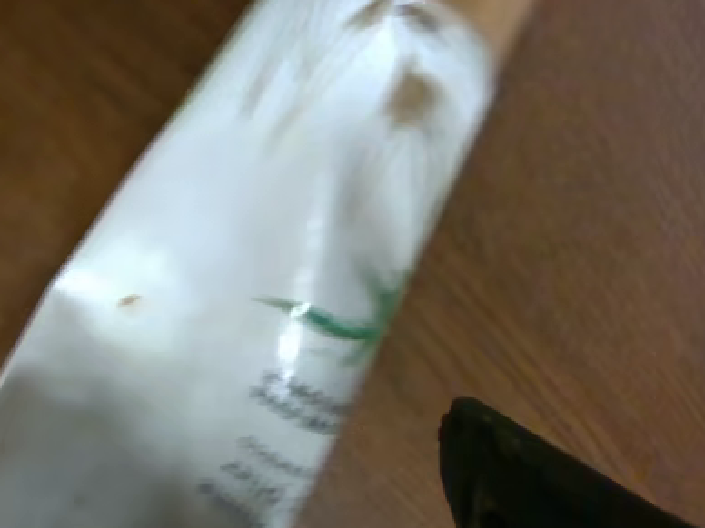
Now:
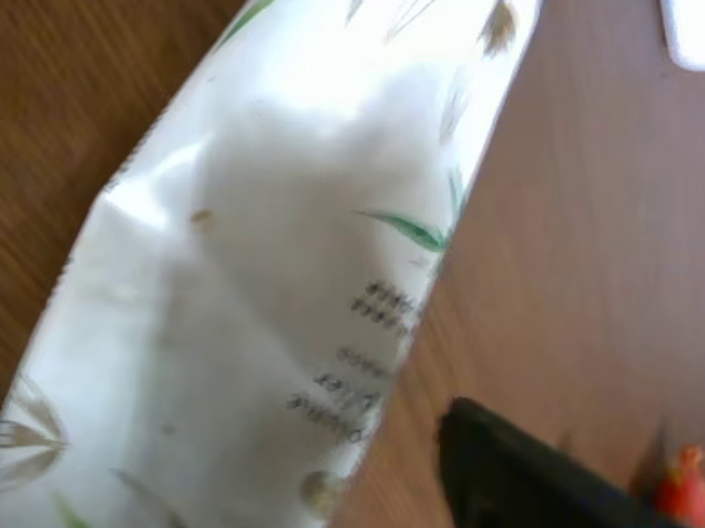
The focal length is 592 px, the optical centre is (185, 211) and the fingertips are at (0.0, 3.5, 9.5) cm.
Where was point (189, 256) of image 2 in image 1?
[117, 338]
